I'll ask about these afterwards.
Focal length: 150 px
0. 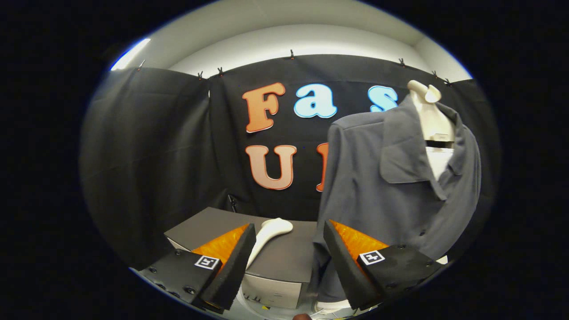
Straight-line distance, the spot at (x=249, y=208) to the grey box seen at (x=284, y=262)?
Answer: approx 33.1 inches
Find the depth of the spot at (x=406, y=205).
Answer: That's 7.0 inches.
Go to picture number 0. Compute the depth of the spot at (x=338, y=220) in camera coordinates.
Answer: The depth is 8.1 inches.
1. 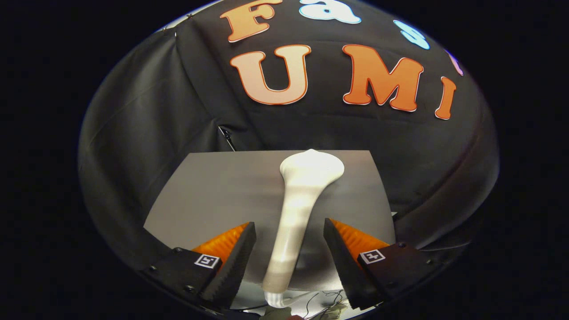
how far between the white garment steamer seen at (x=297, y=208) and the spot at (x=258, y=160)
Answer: Just about 6.9 inches.
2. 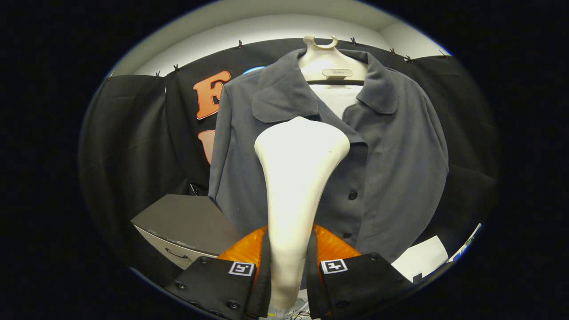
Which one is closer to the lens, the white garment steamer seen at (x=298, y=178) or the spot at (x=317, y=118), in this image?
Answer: The white garment steamer seen at (x=298, y=178) is nearer the lens.
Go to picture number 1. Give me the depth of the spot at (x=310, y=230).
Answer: About 7.6 inches from the camera.
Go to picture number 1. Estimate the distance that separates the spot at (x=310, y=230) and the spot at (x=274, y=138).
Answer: I get 25.4 inches.
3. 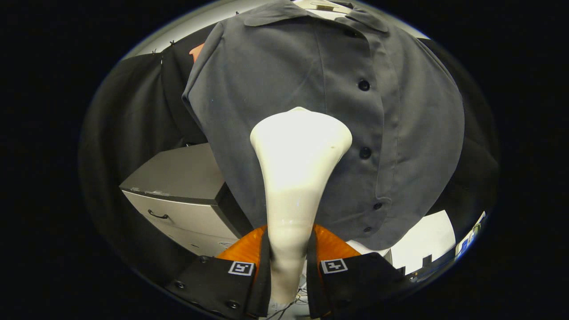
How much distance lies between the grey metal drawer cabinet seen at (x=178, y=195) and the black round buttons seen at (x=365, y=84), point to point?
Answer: I'd say 14.0 inches.
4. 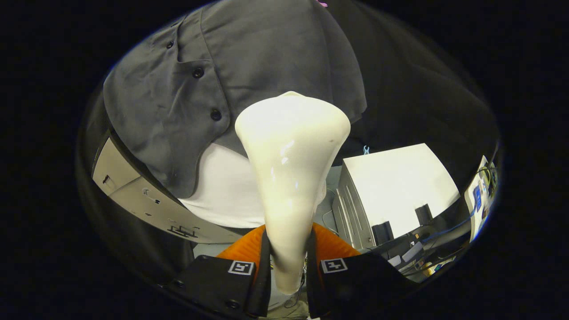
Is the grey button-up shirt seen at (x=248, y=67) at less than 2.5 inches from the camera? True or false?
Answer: false
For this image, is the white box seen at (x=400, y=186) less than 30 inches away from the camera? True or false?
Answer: true
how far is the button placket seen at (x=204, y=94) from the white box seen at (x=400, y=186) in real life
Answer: Somewhere around 24.3 inches.
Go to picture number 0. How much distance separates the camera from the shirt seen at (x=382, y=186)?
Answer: It's about 7.6 inches away.
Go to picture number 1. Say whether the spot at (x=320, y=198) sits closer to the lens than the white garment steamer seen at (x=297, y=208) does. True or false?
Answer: false
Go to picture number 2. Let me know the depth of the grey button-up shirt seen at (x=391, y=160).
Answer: It's roughly 7.1 inches from the lens.
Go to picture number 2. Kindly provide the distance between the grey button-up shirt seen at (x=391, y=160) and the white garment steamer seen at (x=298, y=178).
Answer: It comes to 6.5 inches.
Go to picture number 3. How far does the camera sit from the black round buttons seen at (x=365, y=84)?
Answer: Looks like 4.8 inches.
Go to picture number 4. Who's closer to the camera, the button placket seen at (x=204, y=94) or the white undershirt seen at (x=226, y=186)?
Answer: The button placket is closer to the camera.
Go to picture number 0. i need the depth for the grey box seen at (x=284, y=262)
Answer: Maybe 12.2 inches.
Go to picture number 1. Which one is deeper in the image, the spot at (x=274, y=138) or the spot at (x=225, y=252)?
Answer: My answer is the spot at (x=274, y=138).
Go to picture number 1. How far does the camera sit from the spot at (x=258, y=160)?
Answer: 12.6 inches or so.
